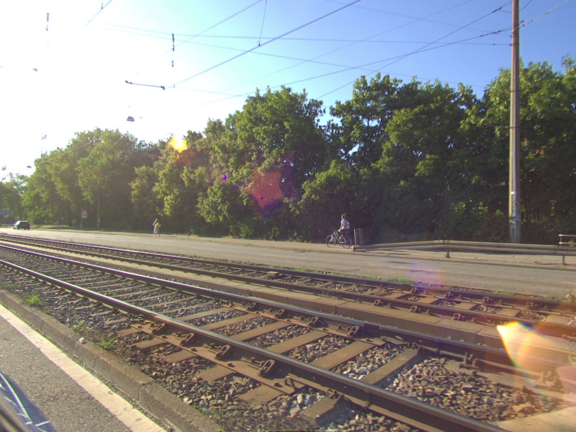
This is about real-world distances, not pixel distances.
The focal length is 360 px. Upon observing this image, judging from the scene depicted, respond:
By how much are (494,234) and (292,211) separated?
12045 millimetres

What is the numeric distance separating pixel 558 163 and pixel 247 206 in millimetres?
20022

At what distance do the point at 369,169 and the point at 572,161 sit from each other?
418 inches

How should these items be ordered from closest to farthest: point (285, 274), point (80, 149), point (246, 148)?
point (285, 274) → point (246, 148) → point (80, 149)

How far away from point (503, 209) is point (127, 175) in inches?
1925

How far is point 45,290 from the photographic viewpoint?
8.72 m

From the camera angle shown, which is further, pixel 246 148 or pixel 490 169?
pixel 246 148

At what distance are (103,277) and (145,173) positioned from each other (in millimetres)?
40281

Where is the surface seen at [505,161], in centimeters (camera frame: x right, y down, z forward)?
(1142, -278, 1855)

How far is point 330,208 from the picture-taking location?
23485 millimetres

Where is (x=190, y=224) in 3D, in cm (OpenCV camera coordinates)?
(-1017, 84, 3786)

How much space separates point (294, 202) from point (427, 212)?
8751 mm

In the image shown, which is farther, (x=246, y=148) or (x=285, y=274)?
(x=246, y=148)

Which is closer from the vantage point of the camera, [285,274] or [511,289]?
[511,289]

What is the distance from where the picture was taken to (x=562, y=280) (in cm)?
1004

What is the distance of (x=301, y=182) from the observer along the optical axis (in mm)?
27252

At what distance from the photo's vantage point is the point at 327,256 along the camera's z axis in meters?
18.8

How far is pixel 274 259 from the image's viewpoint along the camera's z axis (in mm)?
17577

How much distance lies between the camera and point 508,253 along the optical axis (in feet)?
44.3

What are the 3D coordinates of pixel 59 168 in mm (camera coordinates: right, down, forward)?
(-44619, -9043, 71512)

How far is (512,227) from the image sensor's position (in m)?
17.3

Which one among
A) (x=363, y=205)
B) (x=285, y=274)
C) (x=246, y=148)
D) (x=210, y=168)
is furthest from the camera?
(x=210, y=168)

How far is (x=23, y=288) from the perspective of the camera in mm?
9318
